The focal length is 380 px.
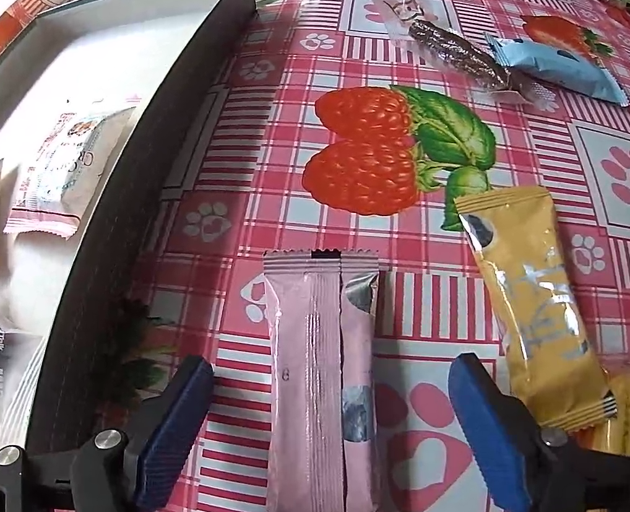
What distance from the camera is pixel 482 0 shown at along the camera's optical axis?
211 millimetres

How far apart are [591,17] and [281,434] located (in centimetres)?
37.0

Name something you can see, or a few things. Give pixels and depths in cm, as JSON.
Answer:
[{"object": "blue packet", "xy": [555, 70], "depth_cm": 15.4}, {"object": "yellow packet", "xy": [536, 299], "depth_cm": 10.7}, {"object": "grey box", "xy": [190, 88], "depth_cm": 15.6}, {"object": "brown candy stick", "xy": [462, 57], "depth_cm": 16.5}, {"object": "pink snack packet", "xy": [317, 391], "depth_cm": 10.9}, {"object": "strawberry-print tablecloth", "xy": [629, 186], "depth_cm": 13.7}]

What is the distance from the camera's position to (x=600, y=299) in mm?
117

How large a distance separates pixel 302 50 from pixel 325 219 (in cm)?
10.8

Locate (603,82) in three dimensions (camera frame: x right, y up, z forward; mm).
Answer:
(165, 102, 155)

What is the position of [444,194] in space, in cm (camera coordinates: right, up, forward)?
(5.0, 2.4, 14.0)

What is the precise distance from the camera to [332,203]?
0.142 m

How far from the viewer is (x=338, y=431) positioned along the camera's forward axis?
0.334 ft

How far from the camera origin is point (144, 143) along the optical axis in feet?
0.423

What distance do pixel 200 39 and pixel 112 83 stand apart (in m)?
0.078

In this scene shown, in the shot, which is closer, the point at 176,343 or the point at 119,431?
the point at 119,431

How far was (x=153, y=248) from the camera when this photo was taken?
138 mm

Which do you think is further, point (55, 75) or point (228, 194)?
point (55, 75)

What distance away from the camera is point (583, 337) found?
96mm

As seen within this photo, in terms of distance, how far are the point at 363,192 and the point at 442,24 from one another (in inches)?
5.58

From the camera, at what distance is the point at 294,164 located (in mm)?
150

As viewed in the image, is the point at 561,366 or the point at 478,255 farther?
the point at 478,255
